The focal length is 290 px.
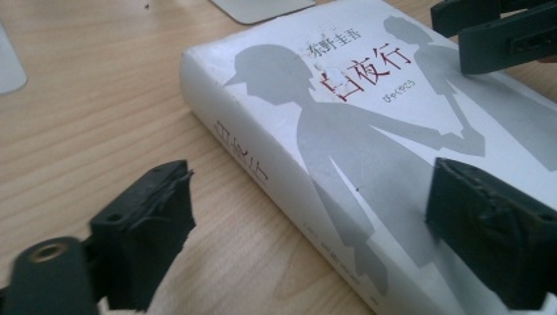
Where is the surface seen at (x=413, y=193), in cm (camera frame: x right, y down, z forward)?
(4.7, 1.3, 9.9)

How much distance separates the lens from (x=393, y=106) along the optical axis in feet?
0.44

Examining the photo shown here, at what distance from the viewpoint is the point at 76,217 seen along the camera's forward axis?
12.1cm

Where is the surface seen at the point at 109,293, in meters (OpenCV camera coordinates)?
(-0.038, 0.030, 0.063)

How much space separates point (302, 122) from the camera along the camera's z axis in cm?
11.9

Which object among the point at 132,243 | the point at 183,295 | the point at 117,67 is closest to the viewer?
the point at 132,243

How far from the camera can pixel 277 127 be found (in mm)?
116

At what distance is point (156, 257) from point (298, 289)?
0.226ft

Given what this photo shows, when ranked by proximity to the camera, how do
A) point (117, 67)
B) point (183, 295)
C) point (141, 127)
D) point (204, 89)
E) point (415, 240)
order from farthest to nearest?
1. point (117, 67)
2. point (141, 127)
3. point (204, 89)
4. point (183, 295)
5. point (415, 240)

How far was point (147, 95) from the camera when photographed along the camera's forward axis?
16.7cm

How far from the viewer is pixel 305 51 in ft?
0.48

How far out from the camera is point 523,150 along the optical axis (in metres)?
0.12

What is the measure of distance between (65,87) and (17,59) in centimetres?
3.6

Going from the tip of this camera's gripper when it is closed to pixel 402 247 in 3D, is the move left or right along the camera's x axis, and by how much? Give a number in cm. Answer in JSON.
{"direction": "right", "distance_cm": 3.1}

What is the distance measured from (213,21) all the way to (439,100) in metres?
0.17

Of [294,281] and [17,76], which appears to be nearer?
[294,281]

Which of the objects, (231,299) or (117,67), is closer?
(231,299)

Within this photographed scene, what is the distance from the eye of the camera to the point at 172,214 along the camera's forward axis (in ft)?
0.25

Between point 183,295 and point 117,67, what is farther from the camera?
point 117,67

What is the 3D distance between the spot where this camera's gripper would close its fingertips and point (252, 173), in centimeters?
2.9

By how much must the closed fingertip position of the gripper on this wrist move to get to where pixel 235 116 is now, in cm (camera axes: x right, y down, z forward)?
(-2.8, -2.5, 0.9)

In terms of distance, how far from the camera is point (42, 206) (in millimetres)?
121

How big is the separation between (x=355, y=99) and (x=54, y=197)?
0.463 ft

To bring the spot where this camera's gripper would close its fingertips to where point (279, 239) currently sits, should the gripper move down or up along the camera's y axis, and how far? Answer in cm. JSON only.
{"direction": "down", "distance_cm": 3.0}

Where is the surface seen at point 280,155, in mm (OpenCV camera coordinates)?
(1, -1, 113)

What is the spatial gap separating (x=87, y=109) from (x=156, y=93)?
0.121ft

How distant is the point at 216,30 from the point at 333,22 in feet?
0.31
